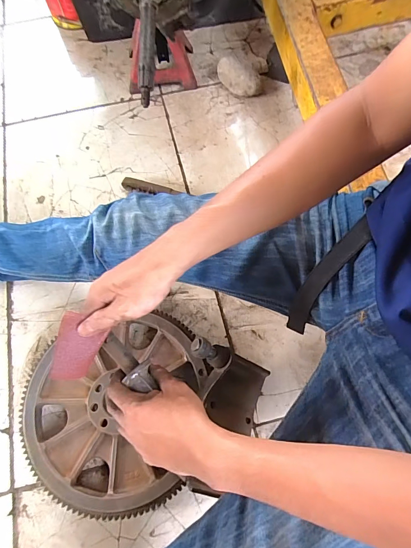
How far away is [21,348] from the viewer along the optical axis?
0.62m

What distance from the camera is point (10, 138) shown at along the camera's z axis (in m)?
0.80

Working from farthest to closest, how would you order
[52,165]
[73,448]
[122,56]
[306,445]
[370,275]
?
1. [122,56]
2. [52,165]
3. [73,448]
4. [370,275]
5. [306,445]

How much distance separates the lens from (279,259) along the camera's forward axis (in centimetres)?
42.5

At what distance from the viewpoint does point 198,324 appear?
63.5cm

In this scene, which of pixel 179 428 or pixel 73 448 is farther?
pixel 73 448

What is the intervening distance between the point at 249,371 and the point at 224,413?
79 millimetres

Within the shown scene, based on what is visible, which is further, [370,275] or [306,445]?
[370,275]

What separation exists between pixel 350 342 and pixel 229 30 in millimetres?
964

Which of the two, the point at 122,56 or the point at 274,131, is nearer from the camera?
the point at 274,131

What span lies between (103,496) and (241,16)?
1184 mm

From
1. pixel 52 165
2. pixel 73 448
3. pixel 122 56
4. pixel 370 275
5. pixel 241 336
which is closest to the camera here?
pixel 370 275

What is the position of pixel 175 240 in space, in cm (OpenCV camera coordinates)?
(-2.9, -3.3, 32.1)

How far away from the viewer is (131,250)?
18.89 inches

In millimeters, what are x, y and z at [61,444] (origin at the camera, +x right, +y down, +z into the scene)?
(-227, 270, 525)

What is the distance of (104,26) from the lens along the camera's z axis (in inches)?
34.95

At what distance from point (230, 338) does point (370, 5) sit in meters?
0.79

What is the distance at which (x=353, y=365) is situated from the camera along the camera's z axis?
360 mm

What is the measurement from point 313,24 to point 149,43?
383 mm

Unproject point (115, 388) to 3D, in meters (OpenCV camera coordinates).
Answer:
(-0.096, 0.122, 0.354)

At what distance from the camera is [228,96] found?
857 mm

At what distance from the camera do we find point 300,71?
2.156 ft

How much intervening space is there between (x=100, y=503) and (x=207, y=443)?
0.31 m
